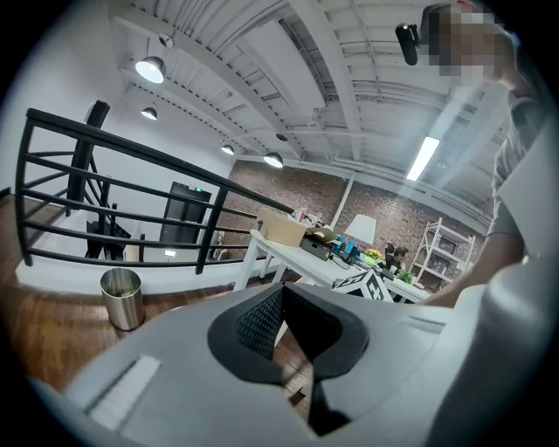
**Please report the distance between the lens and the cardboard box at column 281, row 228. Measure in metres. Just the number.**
0.70

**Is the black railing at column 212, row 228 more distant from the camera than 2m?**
Nope.

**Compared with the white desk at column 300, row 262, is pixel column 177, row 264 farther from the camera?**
Yep.

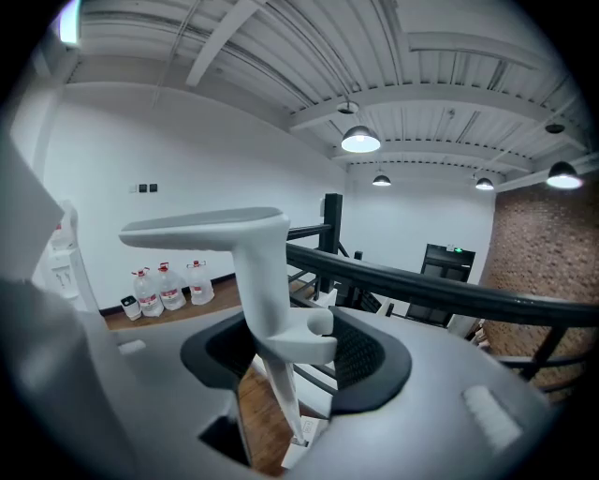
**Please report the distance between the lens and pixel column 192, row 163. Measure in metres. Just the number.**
1.41

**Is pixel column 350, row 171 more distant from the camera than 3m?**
Yep.

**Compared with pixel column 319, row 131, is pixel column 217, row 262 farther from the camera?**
Nope.

